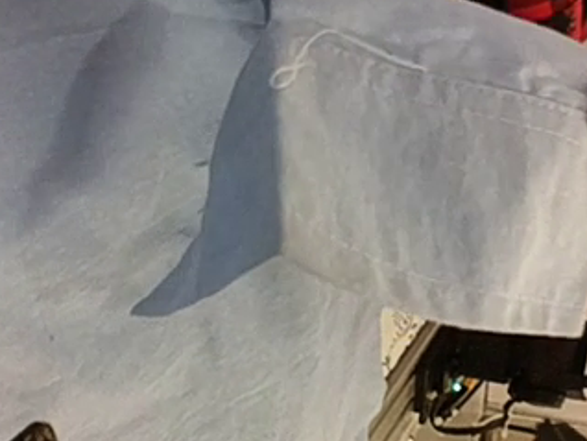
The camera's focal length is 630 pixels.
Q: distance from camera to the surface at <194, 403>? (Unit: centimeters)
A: 25.1
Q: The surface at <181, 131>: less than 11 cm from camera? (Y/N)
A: N
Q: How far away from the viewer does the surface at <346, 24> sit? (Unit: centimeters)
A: 15.3
